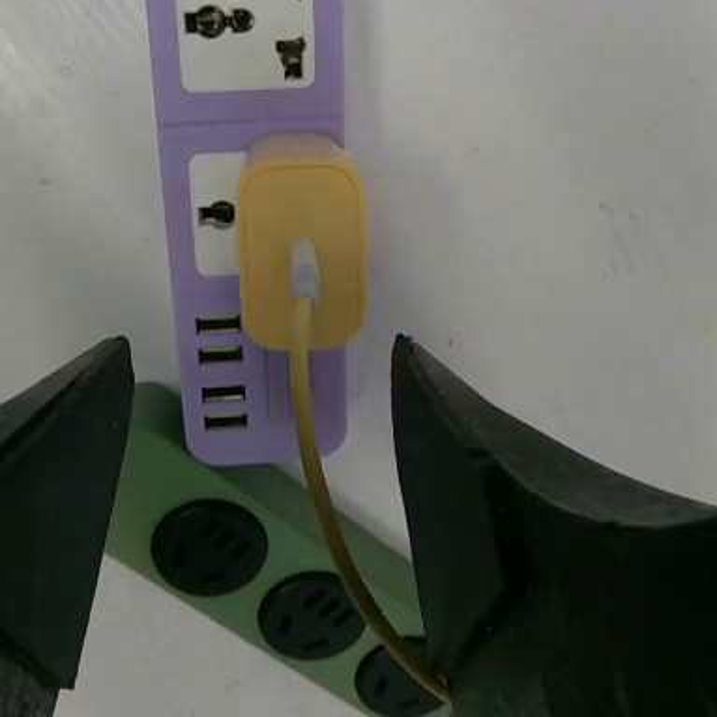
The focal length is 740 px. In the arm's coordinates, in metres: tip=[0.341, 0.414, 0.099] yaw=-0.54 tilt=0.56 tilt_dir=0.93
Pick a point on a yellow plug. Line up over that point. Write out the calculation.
Yellow plug: at (304, 240)
Where the gripper would land: (256, 331)
Gap right in the picture ≈ 0.011 m
Gap up in the picture ≈ 0.021 m
Picture right, in the arm's axes = (cos(yaw), sin(yaw)) = (cos(-0.54), sin(-0.54)) = (0.858, -0.514)
Picture up, in the arm's axes = (-sin(yaw), cos(yaw)) = (0.514, 0.858)
Move = gap right · picture right + gap up · picture up = 0.011 · (0.858, -0.514) + 0.021 · (0.514, 0.858) = (0.020, 0.012) m
New position = tip + move = (0.341, 0.414) + (0.020, 0.012) = (0.361, 0.426) m
Length of the move = √(0.020² + 0.012²) = 0.023 m
Lined up before moving (within 0.02 m)? 0.023 ≥ 0.02, so no
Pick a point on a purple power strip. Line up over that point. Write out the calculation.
Purple power strip: at (242, 6)
Where the gripper would land: (256, 331)
Gap right in the picture ≈ -0.001 m
Gap up in the picture ≈ 0.068 m
Picture right, in the arm's axes = (cos(yaw), sin(yaw)) = (cos(-0.54), sin(-0.54)) = (0.858, -0.514)
Picture up, in the arm's axes = (-sin(yaw), cos(yaw)) = (0.514, 0.858)
Move = gap right · picture right + gap up · picture up = -0.001 · (0.858, -0.514) + 0.068 · (0.514, 0.858) = (0.034, 0.059) m
New position = tip + move = (0.341, 0.414) + (0.034, 0.059) = (0.375, 0.473) m
Length of the move = √(0.034² + 0.059²) = 0.068 m
Lined up before moving (within 0.02 m)? 0.068 ≥ 0.02, so no
